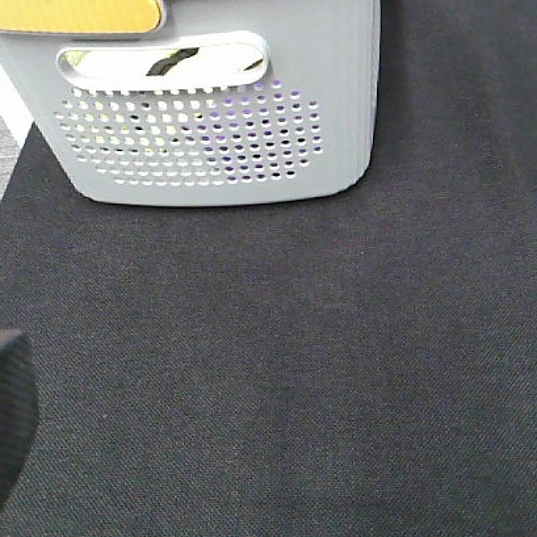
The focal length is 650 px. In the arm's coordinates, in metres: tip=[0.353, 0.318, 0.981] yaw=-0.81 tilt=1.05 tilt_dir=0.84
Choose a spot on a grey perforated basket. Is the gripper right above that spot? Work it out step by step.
Grey perforated basket: pixel (231, 128)
Spot straight below the gripper: below the picture
Gap right in the picture ≈ -0.055 m
Gap up in the picture ≈ 0.238 m
Picture right, in the arm's axes = (cos(yaw), sin(yaw)) = (cos(-0.81), sin(-0.81)) = (0.689, -0.724)
Picture up, in the arm's axes = (-sin(yaw), cos(yaw)) = (0.724, 0.689)
Move = gap right · picture right + gap up · picture up = -0.055 · (0.689, -0.724) + 0.238 · (0.724, 0.689) = (0.134, 0.204) m
Target = tip + move = (0.353, 0.318) + (0.134, 0.204) = (0.487, 0.522) m
Length of the move = √(0.134² + 0.204²) = 0.244 m
Lined up (within 0.02 m)? 0.244 ≥ 0.02, so no
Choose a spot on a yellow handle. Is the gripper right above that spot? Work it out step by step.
Yellow handle: pixel (47, 5)
Spot straight below the gripper: below the picture
Gap right in the picture ≈ -0.132 m
Gap up in the picture ≈ 0.234 m
Picture right, in the arm's axes = (cos(yaw), sin(yaw)) = (cos(-0.81), sin(-0.81)) = (0.689, -0.724)
Picture up, in the arm's axes = (-sin(yaw), cos(yaw)) = (0.724, 0.689)
Move = gap right · picture right + gap up · picture up = -0.132 · (0.689, -0.724) + 0.234 · (0.724, 0.689) = (0.078, 0.257) m
Target = tip + move = (0.353, 0.318) + (0.078, 0.257) = (0.431, 0.575) m
Length of the move = √(0.078² + 0.257²) = 0.269 m
Lined up (within 0.02 m)? 0.269 ≥ 0.02, so no
